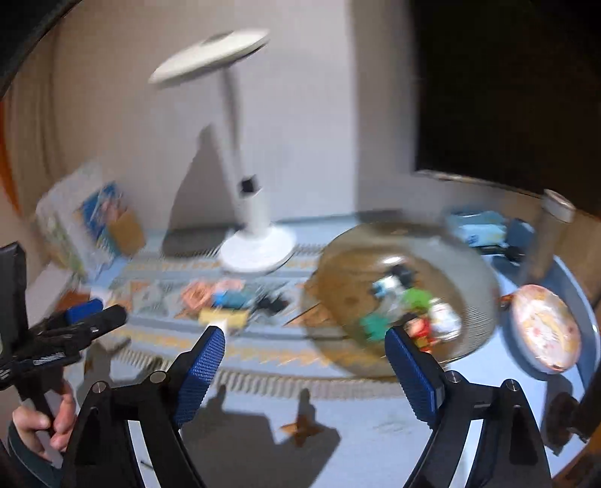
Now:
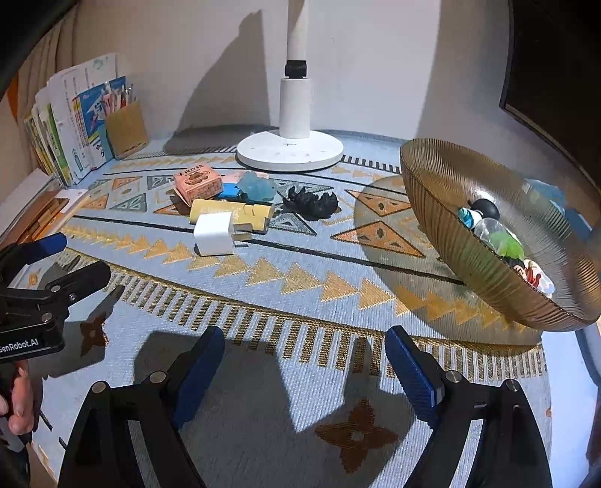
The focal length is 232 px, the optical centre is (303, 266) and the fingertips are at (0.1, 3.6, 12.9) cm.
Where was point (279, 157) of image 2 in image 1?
[248, 264]
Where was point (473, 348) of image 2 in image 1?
[377, 379]
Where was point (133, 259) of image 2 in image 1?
[169, 351]
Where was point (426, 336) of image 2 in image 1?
[339, 377]
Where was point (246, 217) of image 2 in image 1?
[234, 321]
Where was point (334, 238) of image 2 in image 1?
[288, 324]
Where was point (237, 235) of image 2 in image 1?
[231, 332]
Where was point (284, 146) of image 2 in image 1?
[251, 250]
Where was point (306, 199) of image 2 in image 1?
[268, 300]
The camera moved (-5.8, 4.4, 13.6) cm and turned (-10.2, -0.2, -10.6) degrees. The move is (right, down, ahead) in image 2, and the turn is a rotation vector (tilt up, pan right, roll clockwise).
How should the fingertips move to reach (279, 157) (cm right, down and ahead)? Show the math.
In image 1: (248, 264)
Lens distortion: too large to triangulate
Depth ≈ 27.1 cm
Right of the camera ≈ -3.0 cm
Down from the camera ≈ -13.8 cm
From the fingertips = (right, down, depth) - fingertips = (-3.0, -13.8, 27.1) - (0.1, 3.6, 12.9) = (-3.1, -17.4, 14.2) cm
If I closed now, would that point be between the fingertips? no
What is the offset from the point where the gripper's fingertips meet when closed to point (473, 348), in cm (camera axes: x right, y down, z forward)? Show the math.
In image 1: (377, 379)
Lens distortion: too large to triangulate
Depth ≈ 12.8 cm
Right of the camera ≈ 12.5 cm
Down from the camera ≈ 6.1 cm
From the fingertips = (right, down, depth) - fingertips = (12.5, 6.1, 12.8) - (0.1, 3.6, 12.9) = (12.4, 2.5, -0.1) cm
If I closed now, would that point be between the fingertips? no
